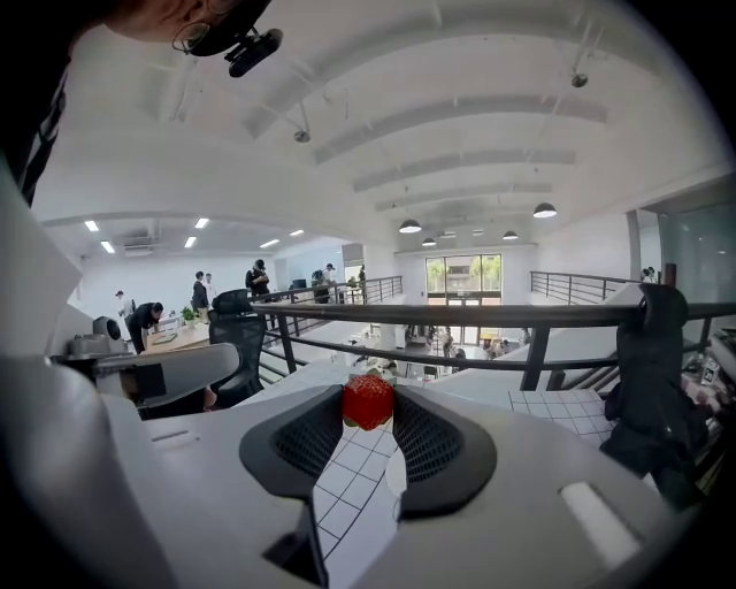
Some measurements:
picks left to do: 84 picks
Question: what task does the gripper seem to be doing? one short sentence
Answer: It seems to be picking up or holding a strawberry.

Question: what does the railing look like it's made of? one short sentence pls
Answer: The railing looks like it's made of dark painted metal.

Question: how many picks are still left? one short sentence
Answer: There are 84 picks left to do.

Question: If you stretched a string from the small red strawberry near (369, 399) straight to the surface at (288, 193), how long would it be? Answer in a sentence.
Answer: A straight line from the small red strawberry near (369, 399) to the surface at (288, 193) would be 3.56 m long.

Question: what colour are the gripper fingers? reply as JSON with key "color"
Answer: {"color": "black"}

